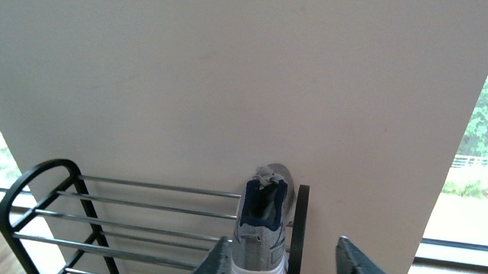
I need the distance from the fingertips to the sneaker at pixel (265, 208). (Unit: centimeters) Answer in JSON.
Answer:
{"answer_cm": 36.4}
